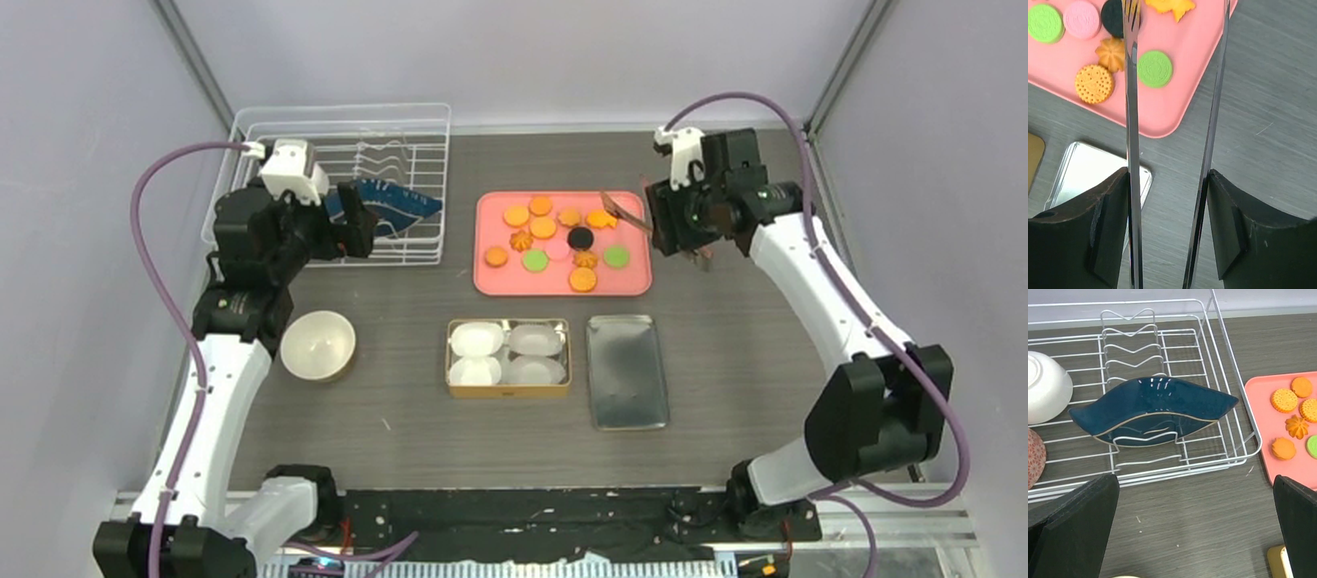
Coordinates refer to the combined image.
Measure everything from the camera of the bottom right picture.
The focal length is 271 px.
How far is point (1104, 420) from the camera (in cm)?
30.9
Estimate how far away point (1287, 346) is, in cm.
54.6
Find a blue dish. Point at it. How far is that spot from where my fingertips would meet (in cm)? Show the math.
Where the fingertips would meet: at (1195, 481), depth ~ 14.9 cm
Blue dish: at (1152, 409), depth ~ 30.2 cm
Ahead = object depth - fingertip depth = 30.2 - 14.9 = 15.3 cm
Right of the fingertips ~ -5.2 cm
Down from the fingertips ~ -6.2 cm
Total distance = sqrt(ahead**2 + right**2 + down**2) = sqrt(15.3**2 + (-5.2)**2 + (-6.2)**2) = 17.3 cm
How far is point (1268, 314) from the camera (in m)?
0.575
